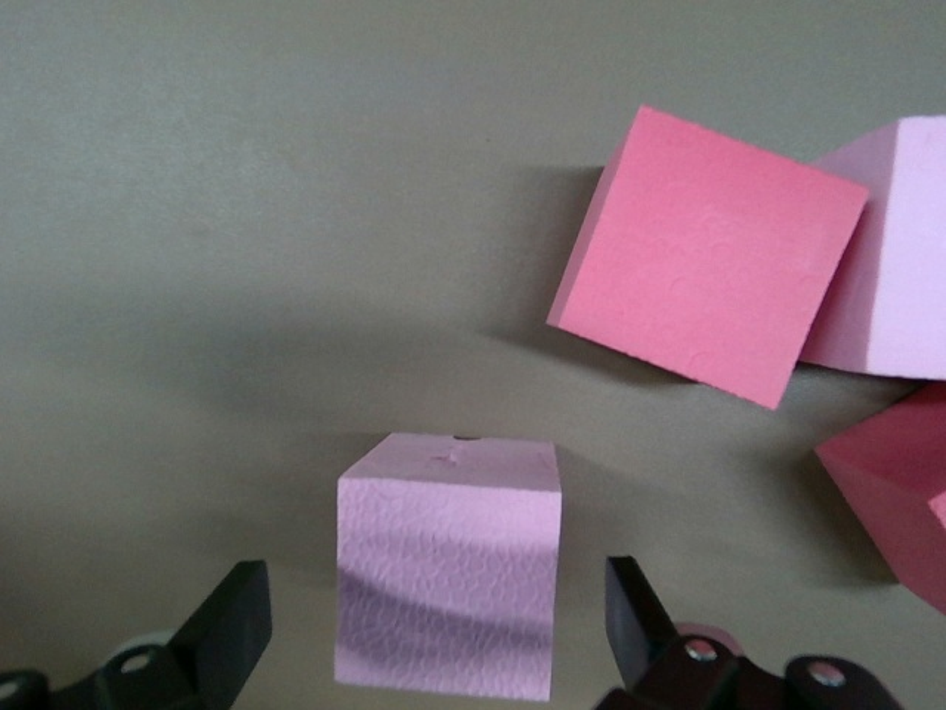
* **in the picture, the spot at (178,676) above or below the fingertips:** below
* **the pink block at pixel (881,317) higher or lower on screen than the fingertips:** higher
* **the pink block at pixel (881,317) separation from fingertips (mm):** 133
